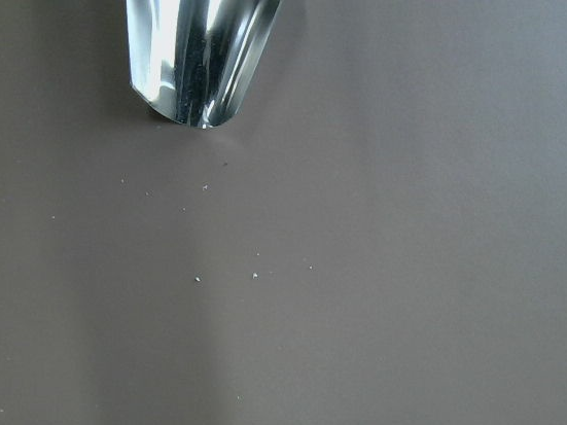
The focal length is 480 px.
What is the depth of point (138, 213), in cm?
32.3
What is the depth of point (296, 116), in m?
0.313
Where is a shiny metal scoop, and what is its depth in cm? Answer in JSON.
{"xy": [196, 48], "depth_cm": 29.2}
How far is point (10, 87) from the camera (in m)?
0.318
